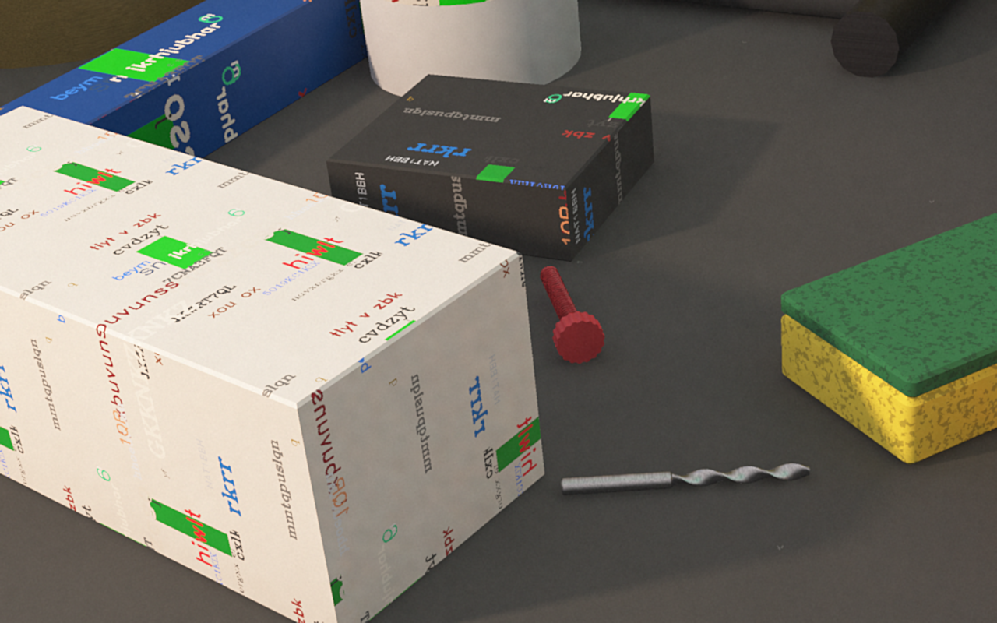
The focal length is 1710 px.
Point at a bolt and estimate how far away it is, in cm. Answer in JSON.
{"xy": [574, 325], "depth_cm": 49.4}
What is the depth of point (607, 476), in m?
0.443
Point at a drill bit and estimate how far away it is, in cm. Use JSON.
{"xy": [673, 480], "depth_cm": 44.2}
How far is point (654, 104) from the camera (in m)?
0.655
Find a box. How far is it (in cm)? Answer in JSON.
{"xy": [500, 160], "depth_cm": 56.1}
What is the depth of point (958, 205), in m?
0.561
